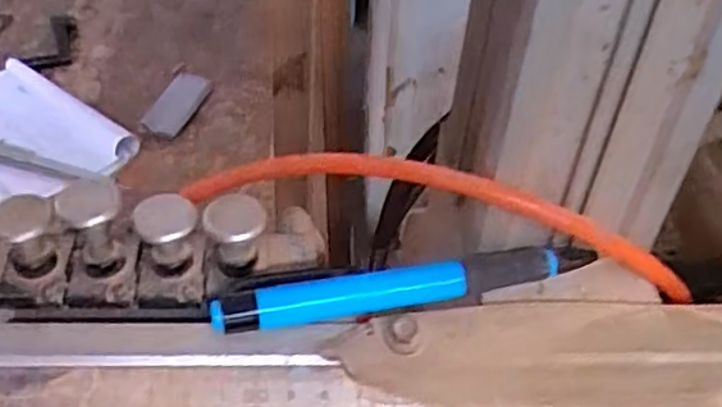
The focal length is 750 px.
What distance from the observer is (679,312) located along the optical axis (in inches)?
9.63

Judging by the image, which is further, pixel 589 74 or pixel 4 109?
pixel 4 109

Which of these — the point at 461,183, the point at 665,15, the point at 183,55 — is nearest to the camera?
the point at 665,15

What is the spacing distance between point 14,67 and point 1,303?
937mm

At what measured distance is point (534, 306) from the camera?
0.799ft

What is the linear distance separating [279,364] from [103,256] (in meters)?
0.064

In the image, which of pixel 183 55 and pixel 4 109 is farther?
pixel 183 55

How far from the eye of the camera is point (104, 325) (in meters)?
0.228

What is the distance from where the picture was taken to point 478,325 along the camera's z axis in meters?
0.235

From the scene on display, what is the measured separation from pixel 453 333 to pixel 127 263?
0.103 metres

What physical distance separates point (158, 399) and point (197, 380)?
1.2 centimetres

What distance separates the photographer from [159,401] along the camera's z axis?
218mm

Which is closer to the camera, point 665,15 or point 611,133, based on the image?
point 665,15

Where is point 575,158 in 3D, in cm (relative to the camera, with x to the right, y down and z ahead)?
(6.8, -1.4, 23.8)

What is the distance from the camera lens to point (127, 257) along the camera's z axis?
0.764ft

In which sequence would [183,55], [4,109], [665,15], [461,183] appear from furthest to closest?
1. [183,55]
2. [4,109]
3. [461,183]
4. [665,15]

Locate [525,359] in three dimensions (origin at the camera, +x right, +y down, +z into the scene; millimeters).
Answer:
(50, 47, 229)

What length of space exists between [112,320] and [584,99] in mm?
157

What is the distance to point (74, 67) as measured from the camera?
3.876 ft

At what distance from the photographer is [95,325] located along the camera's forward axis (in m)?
0.227

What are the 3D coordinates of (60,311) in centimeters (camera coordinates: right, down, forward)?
(-9.1, 3.3, 22.8)

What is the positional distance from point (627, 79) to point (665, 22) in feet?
0.064

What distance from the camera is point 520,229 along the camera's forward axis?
25.5 centimetres
